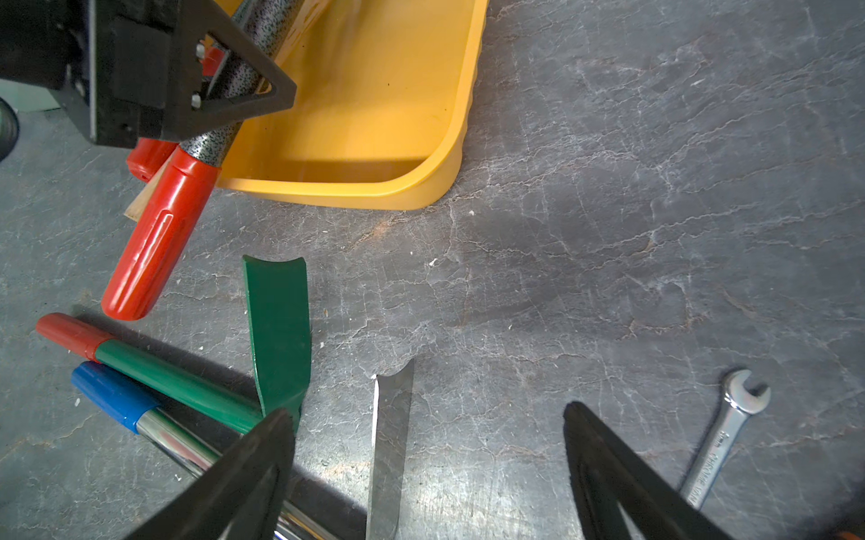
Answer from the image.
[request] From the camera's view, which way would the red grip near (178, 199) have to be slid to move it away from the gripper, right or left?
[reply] left
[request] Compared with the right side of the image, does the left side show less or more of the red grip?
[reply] more
